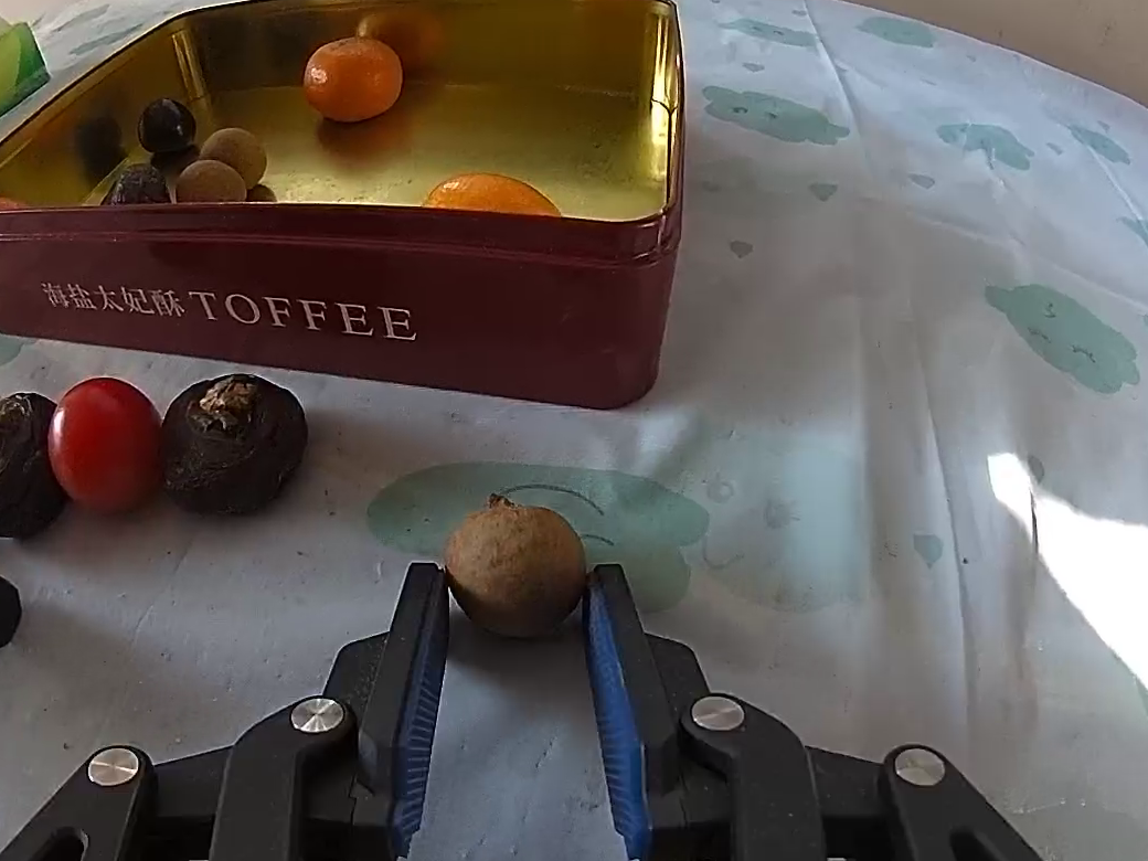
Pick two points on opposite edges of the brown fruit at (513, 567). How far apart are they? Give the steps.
Physical span ≈ 2.3 cm
Endpoints: (496, 632), (531, 507)
Span in the image = √((531 - 496)² + (632 - 507)²) = 130 px
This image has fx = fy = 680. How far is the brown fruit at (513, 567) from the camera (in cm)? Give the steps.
Depth = focal length × physical span / span in the image = 680 × 2.3 / 130 = 12.0 cm
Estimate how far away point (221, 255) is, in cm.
14.5
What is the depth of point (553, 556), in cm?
11.3
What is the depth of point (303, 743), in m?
0.070
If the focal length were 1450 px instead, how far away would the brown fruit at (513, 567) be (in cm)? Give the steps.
Depth = focal length × physical span / span in the image = 1450 × 2.3 / 130 = 25.7 cm
